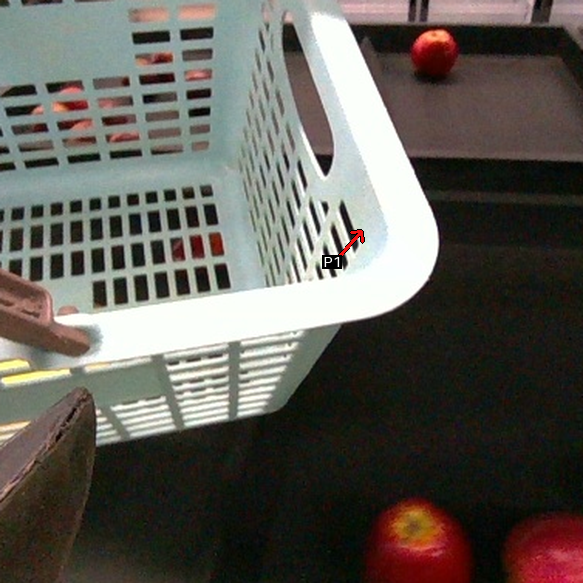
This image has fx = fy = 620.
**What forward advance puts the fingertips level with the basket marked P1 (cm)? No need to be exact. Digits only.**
14

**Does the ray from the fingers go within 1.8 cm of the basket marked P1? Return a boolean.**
false

